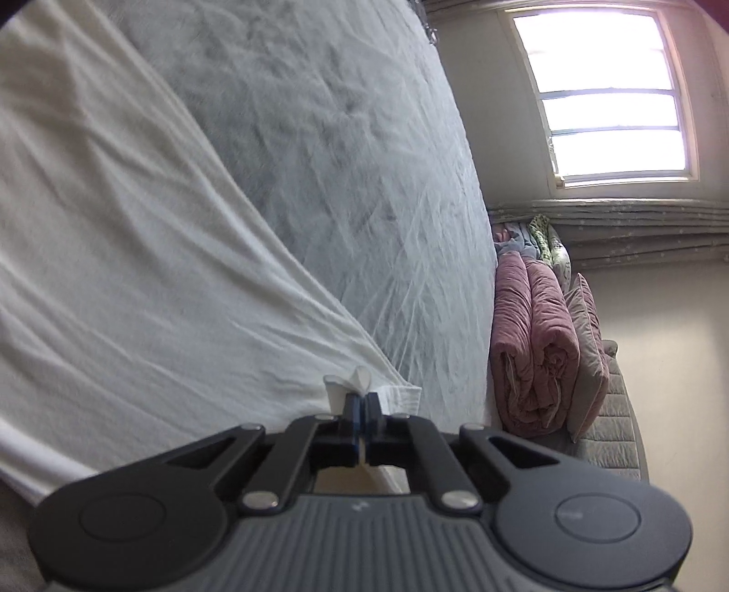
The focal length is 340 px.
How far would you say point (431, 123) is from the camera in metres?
0.647

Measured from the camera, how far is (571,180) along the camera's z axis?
205.4cm

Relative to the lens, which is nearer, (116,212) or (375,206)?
(116,212)

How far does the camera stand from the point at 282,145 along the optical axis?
0.669 ft

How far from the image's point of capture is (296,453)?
78mm

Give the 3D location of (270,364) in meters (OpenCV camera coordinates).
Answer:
(-0.049, 0.024, 0.182)

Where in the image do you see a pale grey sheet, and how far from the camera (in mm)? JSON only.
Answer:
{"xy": [346, 150], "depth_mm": 289}

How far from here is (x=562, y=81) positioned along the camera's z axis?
5.470ft

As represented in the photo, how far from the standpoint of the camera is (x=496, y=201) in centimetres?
224.5

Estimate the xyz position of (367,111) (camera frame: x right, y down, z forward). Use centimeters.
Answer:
(1.0, -24.2, 34.2)

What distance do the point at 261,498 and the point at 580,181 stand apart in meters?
2.814

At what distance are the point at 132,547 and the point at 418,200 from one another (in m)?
0.495

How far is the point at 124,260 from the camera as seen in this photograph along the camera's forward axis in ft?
0.354

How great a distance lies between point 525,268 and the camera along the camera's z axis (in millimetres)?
1319

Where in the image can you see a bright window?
(606,90)

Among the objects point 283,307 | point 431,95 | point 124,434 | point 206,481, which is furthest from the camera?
point 431,95

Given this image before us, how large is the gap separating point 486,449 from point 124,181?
155 millimetres

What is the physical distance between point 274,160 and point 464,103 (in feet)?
7.752

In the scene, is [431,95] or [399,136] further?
[431,95]

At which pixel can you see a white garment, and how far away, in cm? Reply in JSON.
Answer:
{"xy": [136, 254], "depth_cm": 11.2}
